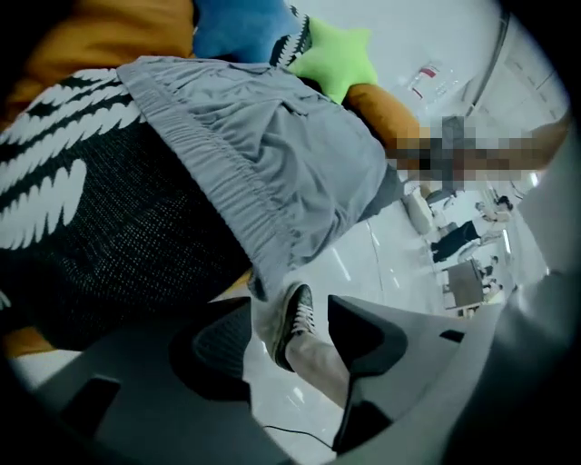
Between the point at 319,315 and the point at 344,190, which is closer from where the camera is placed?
the point at 344,190

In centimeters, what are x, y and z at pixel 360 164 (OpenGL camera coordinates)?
(13.1, 11.9, -22.0)

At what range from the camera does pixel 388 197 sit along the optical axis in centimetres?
33.6

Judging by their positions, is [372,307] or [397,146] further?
[397,146]

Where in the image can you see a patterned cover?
(82, 210)

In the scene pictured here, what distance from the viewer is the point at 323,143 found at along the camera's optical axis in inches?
7.13

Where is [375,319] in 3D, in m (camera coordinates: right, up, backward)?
(0.039, -0.041, -0.050)

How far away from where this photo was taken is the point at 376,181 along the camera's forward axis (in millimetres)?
251

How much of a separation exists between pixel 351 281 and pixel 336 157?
646 millimetres

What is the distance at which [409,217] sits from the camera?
1722 mm

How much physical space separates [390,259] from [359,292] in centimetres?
54.5

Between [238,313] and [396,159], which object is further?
[396,159]

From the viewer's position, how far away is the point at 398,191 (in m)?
0.401

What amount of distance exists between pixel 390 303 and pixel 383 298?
112 mm

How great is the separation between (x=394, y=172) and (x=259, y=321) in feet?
2.107

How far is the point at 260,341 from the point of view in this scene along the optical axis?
14.22 inches

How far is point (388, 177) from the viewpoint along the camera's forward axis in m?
0.314

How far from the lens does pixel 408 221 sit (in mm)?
1644
